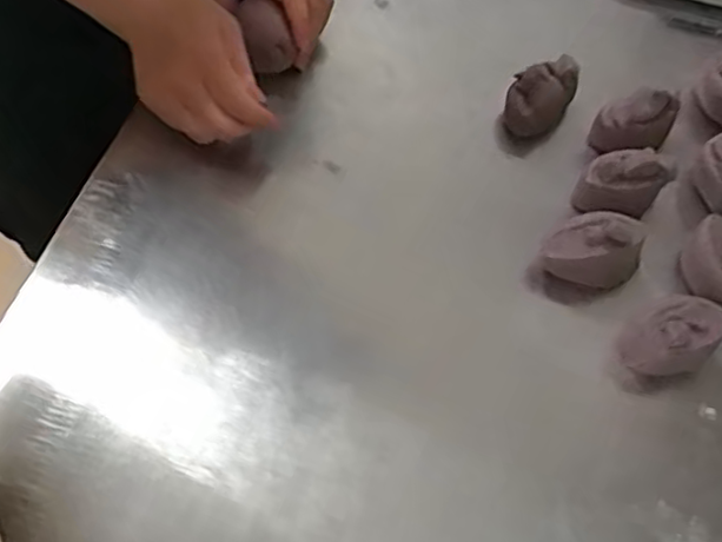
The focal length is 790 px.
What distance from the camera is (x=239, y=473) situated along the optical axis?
0.469m

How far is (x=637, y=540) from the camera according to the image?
0.476m

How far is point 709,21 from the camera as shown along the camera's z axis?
718 mm

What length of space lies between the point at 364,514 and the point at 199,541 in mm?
94

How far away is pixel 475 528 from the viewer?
18.49 inches

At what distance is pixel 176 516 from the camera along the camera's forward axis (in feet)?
1.483

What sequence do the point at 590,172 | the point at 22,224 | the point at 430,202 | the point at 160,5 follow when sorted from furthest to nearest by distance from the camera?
1. the point at 22,224
2. the point at 430,202
3. the point at 590,172
4. the point at 160,5

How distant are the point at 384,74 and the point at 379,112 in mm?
32

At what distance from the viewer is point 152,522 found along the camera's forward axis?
17.69 inches

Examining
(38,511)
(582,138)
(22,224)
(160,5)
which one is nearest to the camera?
(38,511)

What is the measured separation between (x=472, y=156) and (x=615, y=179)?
13.7cm

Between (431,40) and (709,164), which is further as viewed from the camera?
(431,40)

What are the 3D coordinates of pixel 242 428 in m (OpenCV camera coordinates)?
(-0.072, 0.094, 0.481)

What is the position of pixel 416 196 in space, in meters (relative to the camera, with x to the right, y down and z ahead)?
(0.050, -0.068, 0.713)

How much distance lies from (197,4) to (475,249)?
0.321 metres

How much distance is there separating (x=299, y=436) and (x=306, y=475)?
0.024 m

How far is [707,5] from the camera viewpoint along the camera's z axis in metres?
0.705

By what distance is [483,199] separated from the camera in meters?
0.678

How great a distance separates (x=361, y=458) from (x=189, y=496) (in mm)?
102

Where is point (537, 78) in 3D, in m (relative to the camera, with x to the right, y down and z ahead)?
(0.134, -0.147, 0.599)

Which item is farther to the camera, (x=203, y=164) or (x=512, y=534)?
(x=203, y=164)

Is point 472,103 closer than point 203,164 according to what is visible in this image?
No

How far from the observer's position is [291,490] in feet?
1.529
